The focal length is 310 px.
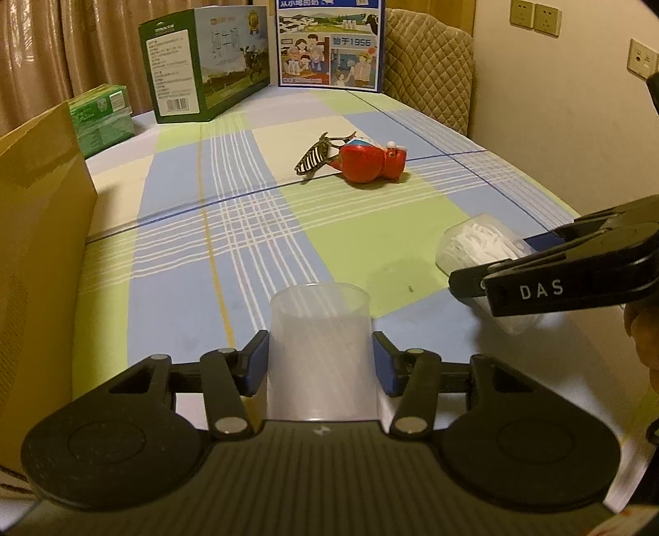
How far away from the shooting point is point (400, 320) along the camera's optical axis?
18.3 centimetres

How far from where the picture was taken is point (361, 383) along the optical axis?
12.4cm

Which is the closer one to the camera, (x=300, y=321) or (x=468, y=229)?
(x=300, y=321)

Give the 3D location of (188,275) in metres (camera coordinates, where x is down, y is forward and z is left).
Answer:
(0.010, 0.211, 0.098)

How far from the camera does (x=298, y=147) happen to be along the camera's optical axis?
363 millimetres

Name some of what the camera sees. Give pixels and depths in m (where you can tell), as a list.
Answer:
- translucent plastic cup (321, 330): 0.137 m
- open cardboard box (41, 248)
- quilted chair (428, 69): 0.673 m
- green milk carton (202, 62): 0.383 m
- blue illustrated carton (330, 41): 0.509 m

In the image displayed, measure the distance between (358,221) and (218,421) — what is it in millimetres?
216

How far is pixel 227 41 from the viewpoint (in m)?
0.421

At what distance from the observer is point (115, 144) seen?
0.421 metres

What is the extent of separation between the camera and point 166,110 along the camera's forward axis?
0.449m

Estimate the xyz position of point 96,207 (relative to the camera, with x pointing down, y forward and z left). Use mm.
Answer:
(-63, 284, 263)

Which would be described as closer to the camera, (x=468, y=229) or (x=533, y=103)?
(x=468, y=229)

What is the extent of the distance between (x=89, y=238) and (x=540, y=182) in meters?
1.018

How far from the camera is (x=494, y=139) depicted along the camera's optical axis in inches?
32.21

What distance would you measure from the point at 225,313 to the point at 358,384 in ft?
0.339

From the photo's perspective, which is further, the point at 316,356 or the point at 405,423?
the point at 316,356

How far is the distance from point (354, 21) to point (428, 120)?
0.259m

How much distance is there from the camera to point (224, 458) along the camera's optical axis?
0.162 feet
